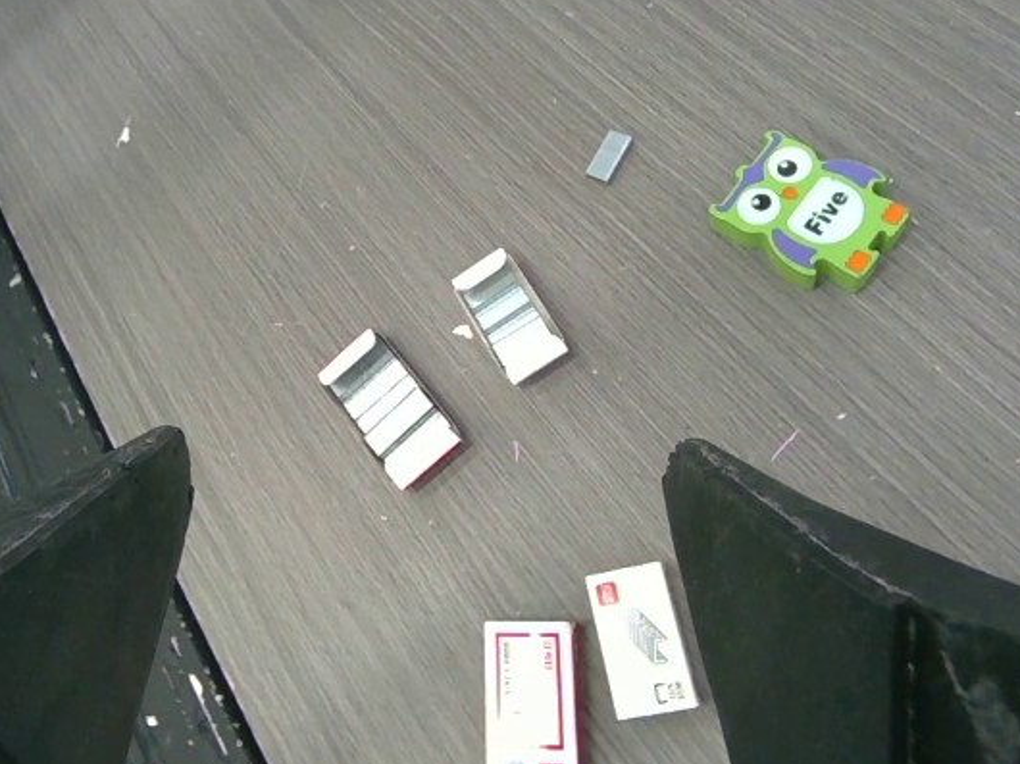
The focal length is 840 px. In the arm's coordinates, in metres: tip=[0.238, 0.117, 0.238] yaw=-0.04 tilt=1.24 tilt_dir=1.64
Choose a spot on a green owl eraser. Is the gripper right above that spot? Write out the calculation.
Green owl eraser: at (803, 208)
Going straight down, the gripper lands at: (589, 541)
Error right in the image ≈ 0.103 m
Error up in the image ≈ 0.132 m
Image right, in the arm's axes = (cos(yaw), sin(yaw)) = (cos(-0.04), sin(-0.04)) = (0.999, -0.040)
Image up, in the arm's axes = (-sin(yaw), cos(yaw)) = (0.040, 0.999)
Move = error right × image right + error up × image up = 0.103 × (0.999, -0.040) + 0.132 × (0.040, 0.999) = (0.108, 0.128) m
Target = tip + move = (0.238, 0.117) + (0.108, 0.128) = (0.346, 0.245) m
Length of the move = √(0.108² + 0.128²) = 0.167 m
Lined up (within 0.02 m)? 0.167 ≥ 0.02, so no
